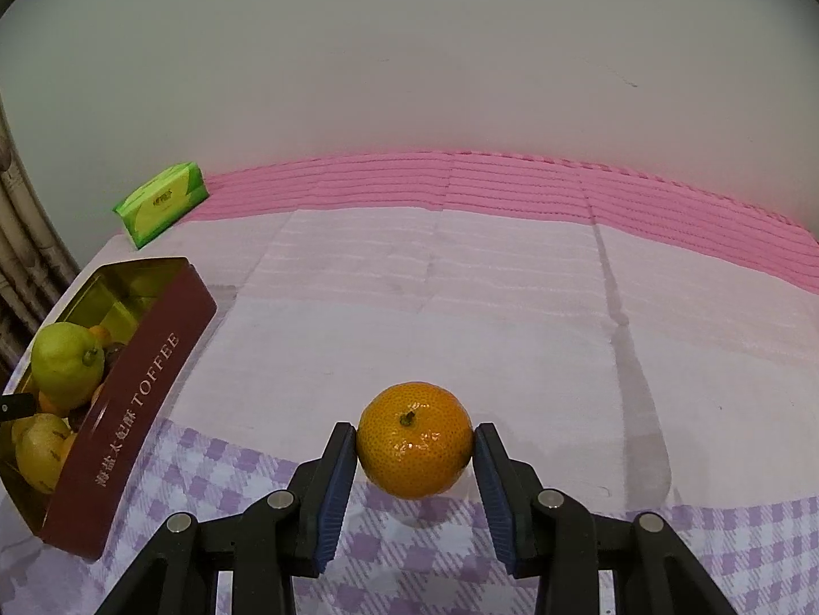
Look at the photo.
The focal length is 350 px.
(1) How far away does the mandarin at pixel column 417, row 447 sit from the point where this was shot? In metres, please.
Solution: The camera is 0.100 m from the mandarin at pixel column 417, row 447.
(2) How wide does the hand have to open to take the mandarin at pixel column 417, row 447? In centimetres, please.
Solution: Looks like 3.8 cm.
